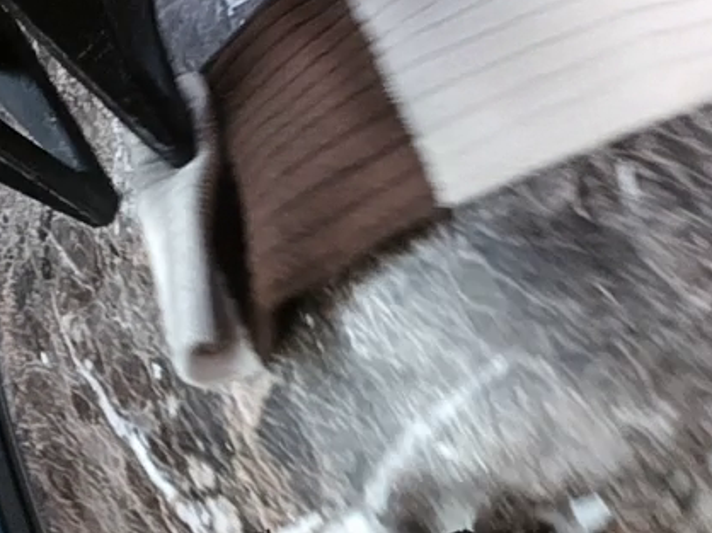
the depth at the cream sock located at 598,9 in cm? Depth: 9.4 cm.
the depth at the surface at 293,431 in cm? Depth: 12.4 cm.
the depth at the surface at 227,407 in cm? Depth: 13.6 cm.
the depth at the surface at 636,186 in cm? Depth: 9.0 cm.
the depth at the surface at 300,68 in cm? Depth: 12.5 cm.
